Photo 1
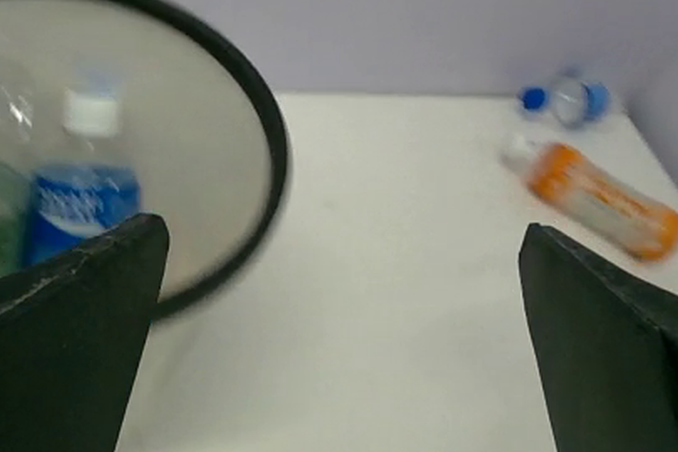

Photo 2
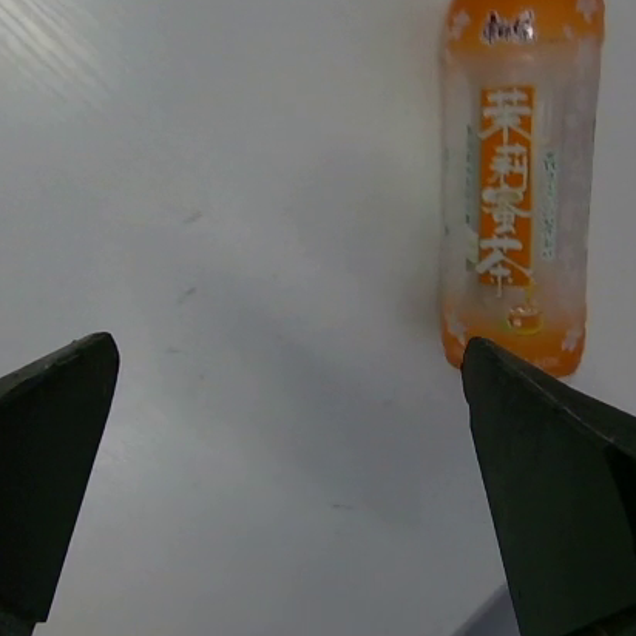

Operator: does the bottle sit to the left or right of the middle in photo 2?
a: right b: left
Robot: a
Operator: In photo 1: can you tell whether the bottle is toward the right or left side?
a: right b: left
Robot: b
